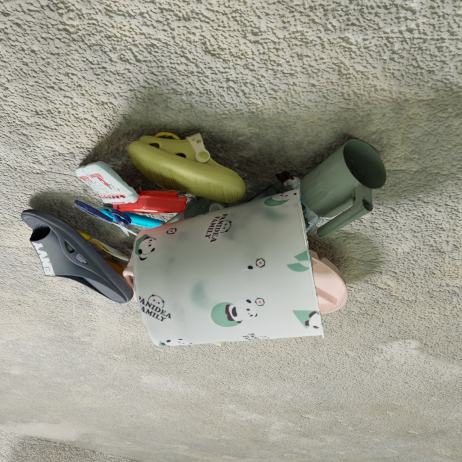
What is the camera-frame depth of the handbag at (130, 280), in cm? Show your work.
Edges: (130, 256), (221, 346)
Physical size across the view ≈ 25.1 cm
Size in the image = √((221 − 130)² + (346 − 256)²) = 128 px
Focal length ≈ 590 px
Distance = focal length × physical size / size in the image = 590 × 25.1 / 128 = 115.7 cm
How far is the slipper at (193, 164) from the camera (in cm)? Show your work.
Edges: (126, 150), (242, 179)
Physical size across the view ≈ 18.1 cm
Size in the image = √((242 − 126)² + (179 − 150)²) = 120 px
Distance = focal length × physical size / size in the image = 590 × 18.1 / 120 = 89.0 cm
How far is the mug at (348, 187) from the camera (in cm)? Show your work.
Edges: (310, 211), (379, 154)
Physical size across the view ≈ 13.1 cm
Size in the image = √((379 − 310)² + (211 − 154)²) = 89 px
Distance = focal length × physical size / size in the image = 590 × 13.1 / 89 = 86.8 cm
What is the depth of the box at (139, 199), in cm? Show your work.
Edges: (76, 170), (182, 211)
Physical size across the view ≈ 18.1 cm
Size in the image = √((182 − 76)² + (211 − 170)²) = 114 px
Distance = focal length × physical size / size in the image = 590 × 18.1 / 114 = 93.7 cm
